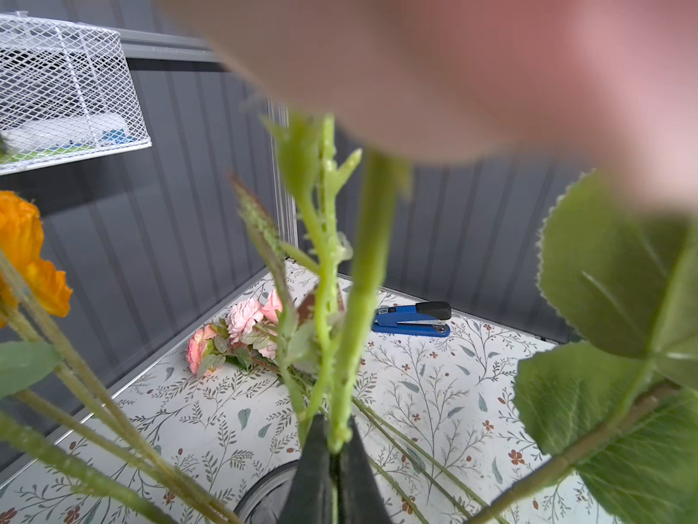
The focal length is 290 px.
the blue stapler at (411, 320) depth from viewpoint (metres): 0.582
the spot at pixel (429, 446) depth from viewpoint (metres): 0.414
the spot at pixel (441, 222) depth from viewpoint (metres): 0.647
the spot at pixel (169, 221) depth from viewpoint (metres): 0.510
